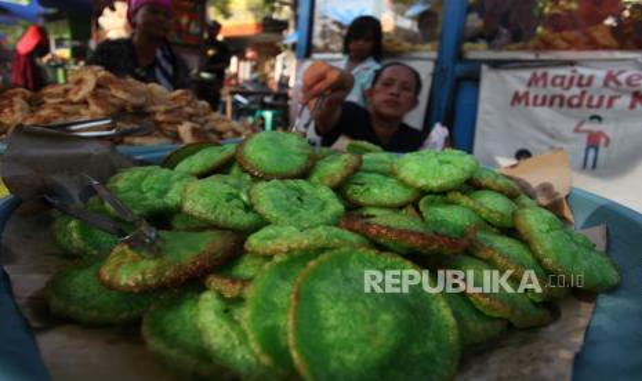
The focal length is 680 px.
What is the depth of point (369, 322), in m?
0.793
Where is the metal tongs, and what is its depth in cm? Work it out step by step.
Position in the image: (97, 123)
Edge pixels: (32, 126), (151, 130)
Span in pixels = √((151 - 32)² + (130 - 126)²) = 119 px
Actual span ≈ 21.0 cm
Distance from the camera = focal length × actual span / span in pixels = 680 × 21.0 / 119 = 120.0 cm
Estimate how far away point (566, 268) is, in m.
0.935
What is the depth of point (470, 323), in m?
0.851
